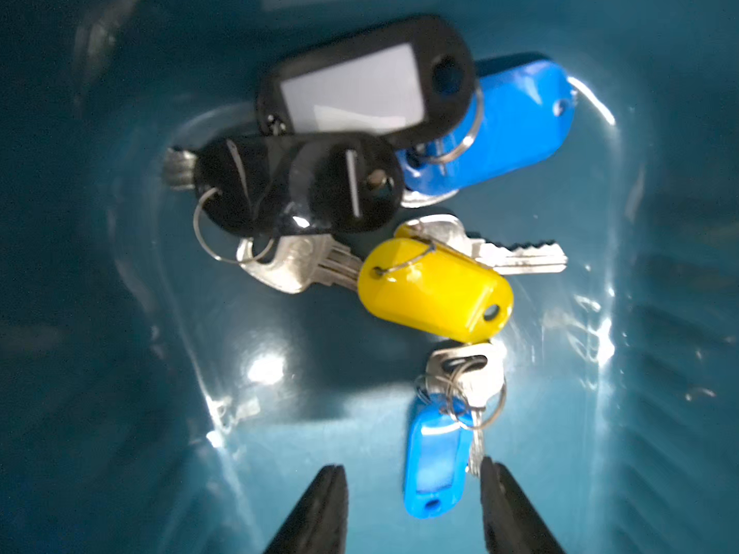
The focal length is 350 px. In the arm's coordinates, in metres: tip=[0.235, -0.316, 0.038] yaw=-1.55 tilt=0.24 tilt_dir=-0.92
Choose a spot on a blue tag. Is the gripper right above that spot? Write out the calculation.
Blue tag: pixel (440, 441)
Going straight down, the gripper lands at: (405, 431)
Error right in the image ~ 0.011 m
Error up in the image ~ -0.004 m
Image right, in the arm's axes = (cos(yaw), sin(yaw)) = (cos(-1.55), sin(-1.55)) = (0.021, -1.000)
Image up, in the arm's axes = (-sin(yaw), cos(yaw)) = (1.000, 0.021)
Move = error right * image right + error up * image up = 0.011 * (0.021, -1.000) + (-0.004) * (1.000, 0.021) = (-0.004, -0.011) m
New position = tip + move = (0.235, -0.316) + (-0.004, -0.011) = (0.231, -0.327) m
Distance to move = sqrt((-0.004)**2 + (-0.011)**2) = 0.012 m
Lined up (within 0.02 m)? 0.012 < 0.02, so yes
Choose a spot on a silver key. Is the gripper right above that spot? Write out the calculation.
Silver key: pixel (523, 260)
Going straight down, the gripper lands at: (405, 431)
Error right in the image ~ 0.036 m
Error up in the image ~ 0.051 m
Image right, in the arm's axes = (cos(yaw), sin(yaw)) = (cos(-1.55), sin(-1.55)) = (0.021, -1.000)
Image up, in the arm's axes = (-sin(yaw), cos(yaw)) = (1.000, 0.021)
Move = error right * image right + error up * image up = 0.036 * (0.021, -1.000) + 0.051 * (1.000, 0.021) = (0.052, -0.035) m
New position = tip + move = (0.235, -0.316) + (0.052, -0.035) = (0.287, -0.351) m
Distance to move = sqrt(0.052**2 + (-0.035)**2) = 0.063 m
Lined up (within 0.02 m)? 0.063 >= 0.02, so no
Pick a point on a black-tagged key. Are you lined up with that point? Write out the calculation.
Black-tagged key: pixel (306, 185)
Going straight down, the gripper lands at: (405, 431)
Error right in the image ~ -0.022 m
Error up in the image ~ 0.072 m
Image right, in the arm's axes = (cos(yaw), sin(yaw)) = (cos(-1.55), sin(-1.55)) = (0.021, -1.000)
Image up, in the arm's axes = (-sin(yaw), cos(yaw)) = (1.000, 0.021)
Move = error right * image right + error up * image up = -0.022 * (0.021, -1.000) + 0.072 * (1.000, 0.021) = (0.072, 0.024) m
New position = tip + move = (0.235, -0.316) + (0.072, 0.024) = (0.307, -0.292) m
Distance to move = sqrt(0.072**2 + 0.024**2) = 0.076 m
Lined up (within 0.02 m)? 0.076 >= 0.02, so no
